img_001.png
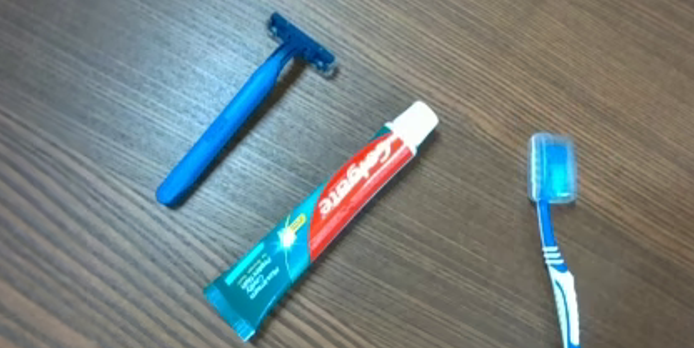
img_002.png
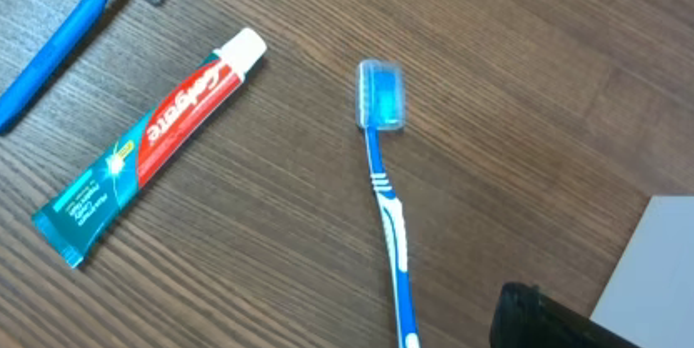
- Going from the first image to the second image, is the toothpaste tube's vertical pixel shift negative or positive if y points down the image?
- negative
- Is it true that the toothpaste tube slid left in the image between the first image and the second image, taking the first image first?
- yes
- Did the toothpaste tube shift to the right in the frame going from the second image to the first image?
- yes
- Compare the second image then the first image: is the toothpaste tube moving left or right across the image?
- right
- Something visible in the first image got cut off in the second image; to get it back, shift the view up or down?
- up
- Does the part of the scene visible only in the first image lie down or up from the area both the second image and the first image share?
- up
